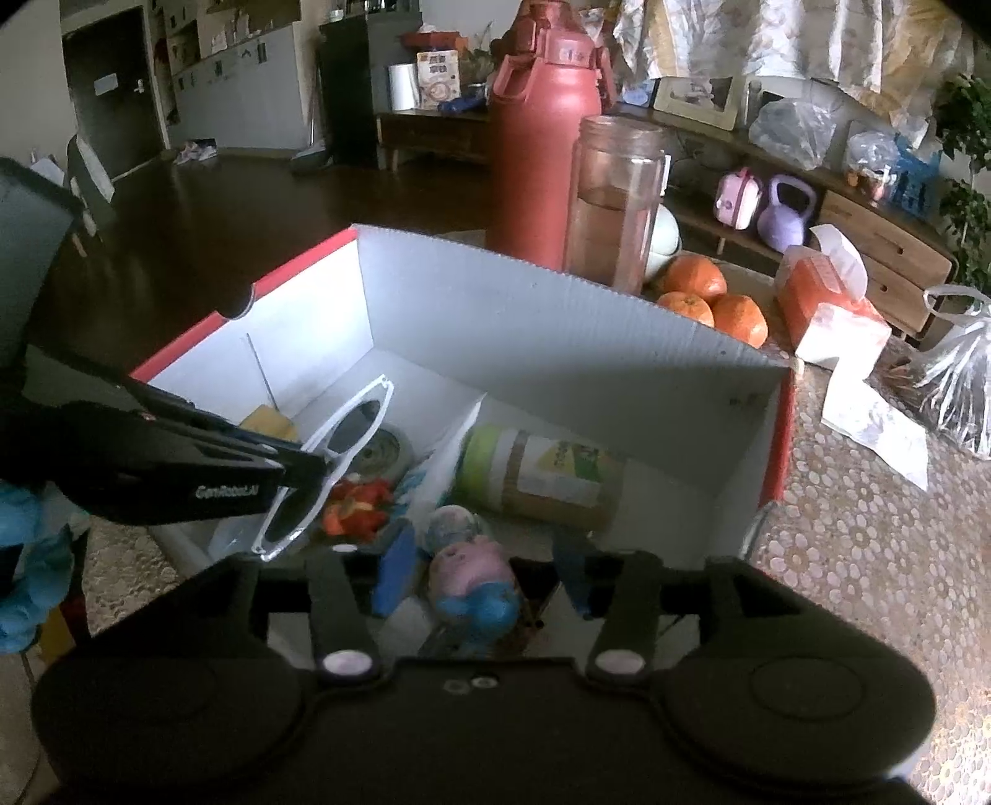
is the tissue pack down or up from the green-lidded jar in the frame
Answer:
up
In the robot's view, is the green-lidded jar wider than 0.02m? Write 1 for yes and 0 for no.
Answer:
1
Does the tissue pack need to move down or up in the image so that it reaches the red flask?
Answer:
up
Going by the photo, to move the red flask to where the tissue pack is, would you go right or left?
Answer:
right
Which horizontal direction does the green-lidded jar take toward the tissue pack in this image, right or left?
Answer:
right
